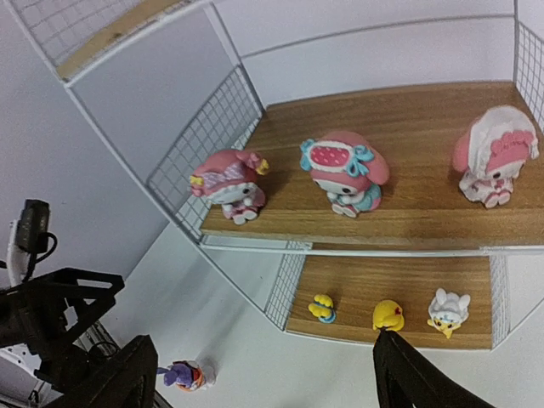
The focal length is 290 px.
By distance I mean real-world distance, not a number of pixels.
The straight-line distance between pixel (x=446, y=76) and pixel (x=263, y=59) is forty-five centimetres.
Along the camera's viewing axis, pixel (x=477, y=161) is twelve centimetres out.
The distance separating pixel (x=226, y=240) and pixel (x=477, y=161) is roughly nineteen centimetres.
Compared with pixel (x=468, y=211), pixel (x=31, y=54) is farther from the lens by twenty-two centimetres.
